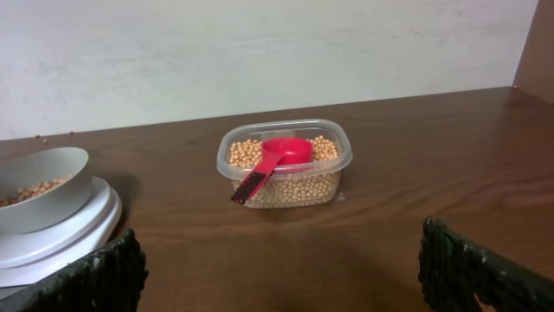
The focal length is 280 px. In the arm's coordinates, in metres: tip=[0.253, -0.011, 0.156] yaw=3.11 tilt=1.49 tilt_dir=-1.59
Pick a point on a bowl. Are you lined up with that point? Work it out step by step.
Bowl: pixel (35, 213)
Going straight down, the gripper lands: below the image
Offset right in the image ≈ -0.253 m
Offset up in the image ≈ 0.148 m
Image right, in the arm's axes = (cos(yaw), sin(yaw)) = (cos(3.11), sin(3.11)) = (-1.000, 0.032)
Image up, in the arm's axes = (-sin(yaw), cos(yaw)) = (-0.032, -1.000)
Move = offset right * image right + offset up * image up = -0.253 * (-1.000, 0.032) + 0.148 * (-0.032, -1.000) = (0.248, -0.156) m
Target = tip + move = (0.253, -0.011) + (0.248, -0.156) = (0.501, -0.167) m
Distance to move = sqrt(0.248^2 + (-0.156)^2) = 0.293 m
Lined up (within 0.02 m)? 0.293 >= 0.02, so no
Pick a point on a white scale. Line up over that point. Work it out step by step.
White scale: pixel (39, 251)
Going straight down, the gripper lands: below the image
Offset right in the image ≈ -0.249 m
Offset up in the image ≈ 0.126 m
Image right, in the arm's axes = (cos(yaw), sin(yaw)) = (cos(3.11), sin(3.11)) = (-1.000, 0.032)
Image up, in the arm's axes = (-sin(yaw), cos(yaw)) = (-0.032, -1.000)
Move = offset right * image right + offset up * image up = -0.249 * (-1.000, 0.032) + 0.126 * (-0.032, -1.000) = (0.245, -0.134) m
Target = tip + move = (0.253, -0.011) + (0.245, -0.134) = (0.498, -0.145) m
Distance to move = sqrt(0.245^2 + (-0.134)^2) = 0.279 m
Lined up before moving (within 0.02 m)? 0.279 >= 0.02, so no
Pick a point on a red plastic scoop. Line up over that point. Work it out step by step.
Red plastic scoop: pixel (280, 146)
Going straight down, the gripper lands: below the image
Offset right in the image ≈ -0.004 m
Offset up in the image ≈ 0.257 m
Image right, in the arm's axes = (cos(yaw), sin(yaw)) = (cos(3.11), sin(3.11)) = (-1.000, 0.032)
Image up, in the arm's axes = (-sin(yaw), cos(yaw)) = (-0.032, -1.000)
Move = offset right * image right + offset up * image up = -0.004 * (-1.000, 0.032) + 0.257 * (-0.032, -1.000) = (-0.004, -0.257) m
Target = tip + move = (0.253, -0.011) + (-0.004, -0.257) = (0.249, -0.268) m
Distance to move = sqrt((-0.004)^2 + (-0.257)^2) = 0.257 m
Lined up before moving (within 0.02 m)? 0.257 >= 0.02, so no
